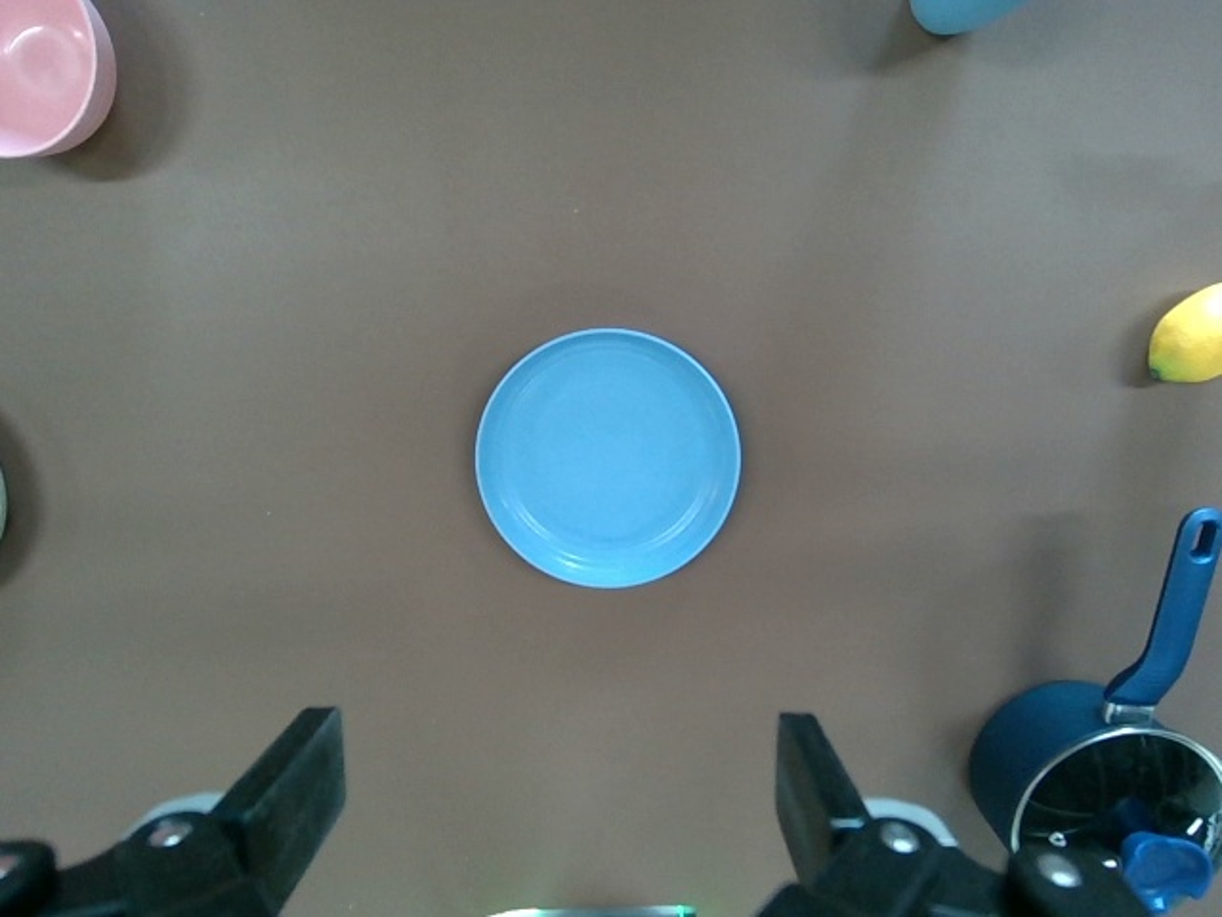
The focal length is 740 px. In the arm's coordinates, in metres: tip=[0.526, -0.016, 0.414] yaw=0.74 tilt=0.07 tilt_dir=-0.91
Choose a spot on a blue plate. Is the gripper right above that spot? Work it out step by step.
Blue plate: at (608, 453)
Spot straight below the gripper: (599, 438)
Offset right in the picture ≈ 0.007 m
Offset up in the picture ≈ -0.012 m
Picture right, in the arm's axes = (cos(yaw), sin(yaw)) = (cos(0.74), sin(0.74)) = (0.738, 0.674)
Picture up, in the arm's axes = (-sin(yaw), cos(yaw)) = (-0.674, 0.738)
Move = offset right * picture right + offset up * picture up = 0.007 * (0.738, 0.674) + (-0.012) * (-0.674, 0.738) = (0.013, -0.004) m
Target = tip + move = (0.526, -0.016) + (0.013, -0.004) = (0.539, -0.020) m
Length of the move = sqrt(0.013^2 + (-0.004)^2) = 0.014 m
Lined up (within 0.02 m)? 0.014 < 0.02, so yes
